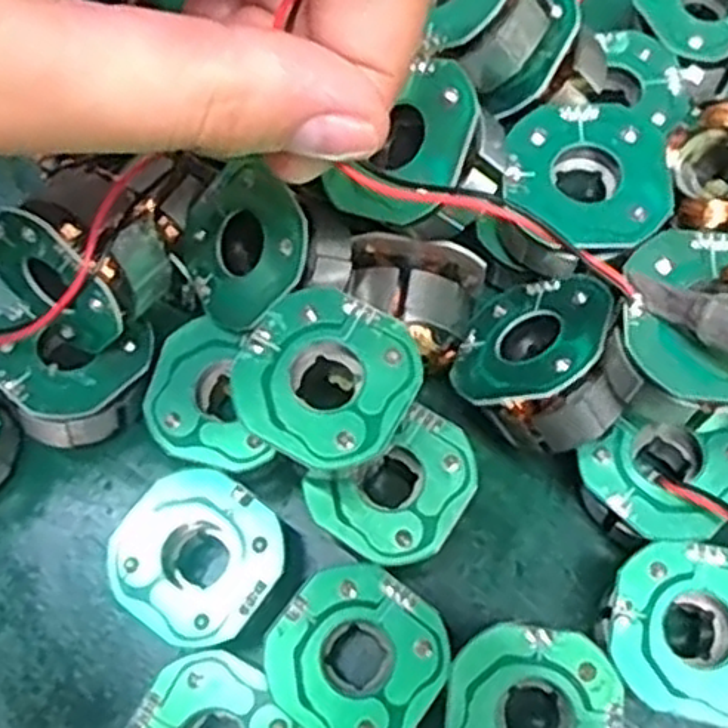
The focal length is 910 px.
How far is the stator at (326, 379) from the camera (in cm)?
16.6
